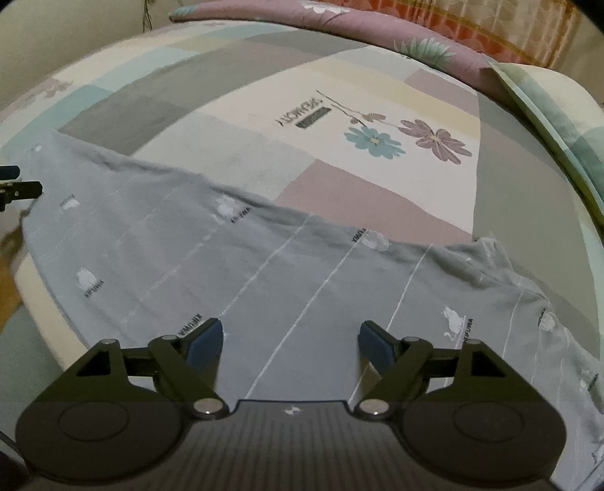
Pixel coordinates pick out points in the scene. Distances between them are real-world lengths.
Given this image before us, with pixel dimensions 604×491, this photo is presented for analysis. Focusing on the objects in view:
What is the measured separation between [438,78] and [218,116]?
59.8cm

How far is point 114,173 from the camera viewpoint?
0.23 meters

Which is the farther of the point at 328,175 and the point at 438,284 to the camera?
the point at 328,175

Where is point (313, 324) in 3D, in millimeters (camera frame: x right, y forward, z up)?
(12, 168, -39)

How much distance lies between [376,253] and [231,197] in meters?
0.12

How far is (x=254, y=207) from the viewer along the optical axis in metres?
0.21

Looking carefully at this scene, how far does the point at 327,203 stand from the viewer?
0.769 ft

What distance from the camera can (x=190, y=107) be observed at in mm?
315

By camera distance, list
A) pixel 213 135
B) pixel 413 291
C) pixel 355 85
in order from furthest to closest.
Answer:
pixel 355 85
pixel 213 135
pixel 413 291

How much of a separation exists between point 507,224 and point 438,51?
26.40 inches

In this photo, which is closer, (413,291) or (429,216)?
(413,291)

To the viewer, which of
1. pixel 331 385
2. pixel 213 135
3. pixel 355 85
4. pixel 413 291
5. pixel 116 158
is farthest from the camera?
pixel 355 85

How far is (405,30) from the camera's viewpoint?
585mm

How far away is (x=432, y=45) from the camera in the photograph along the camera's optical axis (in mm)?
567

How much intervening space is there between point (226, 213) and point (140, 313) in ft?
0.32

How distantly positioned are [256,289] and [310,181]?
0.12 metres

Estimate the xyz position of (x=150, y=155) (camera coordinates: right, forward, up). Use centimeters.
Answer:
(-15.0, 25.4, 11.0)

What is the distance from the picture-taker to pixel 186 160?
0.25 metres

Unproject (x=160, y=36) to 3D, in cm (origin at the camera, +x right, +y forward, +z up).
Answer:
(-44.3, 63.3, 74.3)

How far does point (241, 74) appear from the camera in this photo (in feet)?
1.28

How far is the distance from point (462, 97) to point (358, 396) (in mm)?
672

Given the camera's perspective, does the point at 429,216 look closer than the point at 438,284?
No

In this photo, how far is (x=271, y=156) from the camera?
265 millimetres
